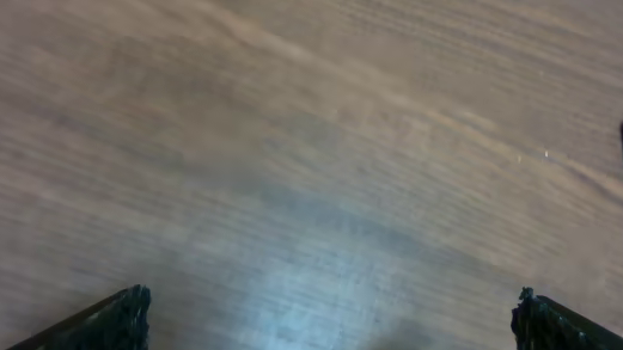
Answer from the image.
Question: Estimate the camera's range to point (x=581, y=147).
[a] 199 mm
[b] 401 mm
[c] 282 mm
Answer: [a] 199 mm

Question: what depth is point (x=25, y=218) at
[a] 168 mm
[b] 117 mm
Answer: [b] 117 mm

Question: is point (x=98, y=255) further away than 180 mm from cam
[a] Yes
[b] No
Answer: [b] No

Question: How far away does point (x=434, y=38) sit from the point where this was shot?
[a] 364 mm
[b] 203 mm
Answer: [b] 203 mm

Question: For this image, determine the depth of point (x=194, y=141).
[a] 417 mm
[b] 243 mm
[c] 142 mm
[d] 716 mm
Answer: [c] 142 mm

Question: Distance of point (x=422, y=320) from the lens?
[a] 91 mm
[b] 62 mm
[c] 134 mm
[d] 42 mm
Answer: [c] 134 mm

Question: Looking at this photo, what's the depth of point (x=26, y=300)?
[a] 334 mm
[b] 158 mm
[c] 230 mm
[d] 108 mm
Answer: [d] 108 mm

